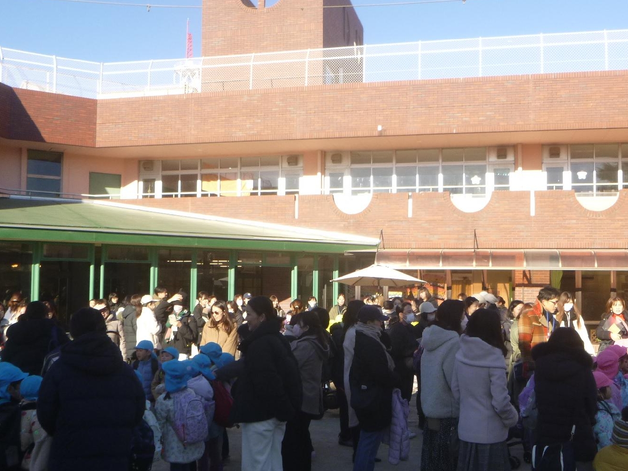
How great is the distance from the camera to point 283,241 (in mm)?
18534

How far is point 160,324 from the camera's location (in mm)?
12612

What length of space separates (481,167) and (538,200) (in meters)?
2.35

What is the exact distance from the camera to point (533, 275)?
19.8m

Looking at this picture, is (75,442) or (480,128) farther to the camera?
(480,128)

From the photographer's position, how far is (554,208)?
64.3 feet

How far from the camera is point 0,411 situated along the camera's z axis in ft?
15.7

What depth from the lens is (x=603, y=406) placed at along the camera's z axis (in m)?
5.15

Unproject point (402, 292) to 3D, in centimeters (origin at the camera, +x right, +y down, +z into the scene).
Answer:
(254, 163, 2002)

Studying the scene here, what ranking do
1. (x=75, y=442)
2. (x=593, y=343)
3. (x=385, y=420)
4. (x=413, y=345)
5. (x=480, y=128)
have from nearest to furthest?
(x=75, y=442) → (x=385, y=420) → (x=413, y=345) → (x=593, y=343) → (x=480, y=128)

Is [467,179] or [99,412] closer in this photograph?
[99,412]

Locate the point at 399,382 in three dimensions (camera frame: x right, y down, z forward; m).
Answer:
(0.89, 1.52, 7.16)

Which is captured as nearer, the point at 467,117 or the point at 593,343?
the point at 593,343

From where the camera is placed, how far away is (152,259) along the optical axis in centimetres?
1734

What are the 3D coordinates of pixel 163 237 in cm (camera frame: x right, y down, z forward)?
(-353, 4, 1649)

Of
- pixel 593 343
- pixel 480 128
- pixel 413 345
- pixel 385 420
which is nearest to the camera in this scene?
pixel 385 420

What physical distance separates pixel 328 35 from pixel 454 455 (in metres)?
24.8

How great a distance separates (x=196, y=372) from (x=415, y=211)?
1490 cm

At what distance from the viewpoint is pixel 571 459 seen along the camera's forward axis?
15.0ft

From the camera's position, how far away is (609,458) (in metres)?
4.50

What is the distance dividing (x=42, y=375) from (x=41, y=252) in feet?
32.6

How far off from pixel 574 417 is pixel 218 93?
60.5 ft

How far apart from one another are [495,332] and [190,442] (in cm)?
261
